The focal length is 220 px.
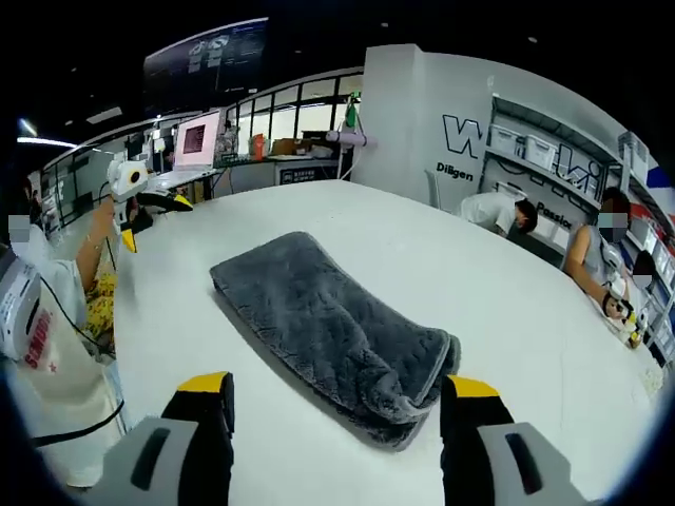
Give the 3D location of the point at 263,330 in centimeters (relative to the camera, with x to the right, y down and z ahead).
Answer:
(-8.6, 6.7, 23.8)

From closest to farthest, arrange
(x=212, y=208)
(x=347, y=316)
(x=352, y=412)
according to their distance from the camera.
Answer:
(x=352, y=412) → (x=347, y=316) → (x=212, y=208)

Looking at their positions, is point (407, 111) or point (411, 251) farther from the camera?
point (407, 111)

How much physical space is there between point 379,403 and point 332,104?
4288 mm

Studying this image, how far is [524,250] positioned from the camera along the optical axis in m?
0.70

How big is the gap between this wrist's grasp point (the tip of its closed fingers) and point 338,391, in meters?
0.08

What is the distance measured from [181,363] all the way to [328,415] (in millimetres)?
189

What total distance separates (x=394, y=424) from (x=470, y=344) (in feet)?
0.66

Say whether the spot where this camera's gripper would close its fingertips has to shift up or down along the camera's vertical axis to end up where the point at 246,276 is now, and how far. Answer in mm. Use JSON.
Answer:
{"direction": "up", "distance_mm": 48}

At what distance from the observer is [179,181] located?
1.848 feet

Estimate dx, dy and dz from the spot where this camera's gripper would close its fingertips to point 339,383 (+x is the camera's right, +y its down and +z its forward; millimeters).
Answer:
(-11, 49, 62)

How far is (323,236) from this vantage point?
21.48 inches

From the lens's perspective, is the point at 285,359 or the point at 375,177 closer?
the point at 285,359

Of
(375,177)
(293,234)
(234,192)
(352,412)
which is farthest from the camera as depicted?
(375,177)

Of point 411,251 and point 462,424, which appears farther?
point 411,251

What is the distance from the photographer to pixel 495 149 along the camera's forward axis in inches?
52.50

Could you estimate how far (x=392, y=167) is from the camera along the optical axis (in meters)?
2.58

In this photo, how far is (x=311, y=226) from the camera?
599 mm

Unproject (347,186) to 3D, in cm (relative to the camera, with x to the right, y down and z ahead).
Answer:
(4.9, -46.0, 113.2)

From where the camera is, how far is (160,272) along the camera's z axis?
35.1 centimetres

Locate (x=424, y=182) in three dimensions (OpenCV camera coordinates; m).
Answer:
(1.057, -1.092, 2.433)

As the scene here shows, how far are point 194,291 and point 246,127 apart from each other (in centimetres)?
646.5

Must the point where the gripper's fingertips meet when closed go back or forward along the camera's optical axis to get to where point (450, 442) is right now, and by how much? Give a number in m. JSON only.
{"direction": "back", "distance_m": 0.071}

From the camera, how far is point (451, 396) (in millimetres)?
81

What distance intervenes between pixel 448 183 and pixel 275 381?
8.915 ft

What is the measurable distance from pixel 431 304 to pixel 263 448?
1.094ft

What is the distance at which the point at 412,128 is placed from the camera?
219.8 centimetres
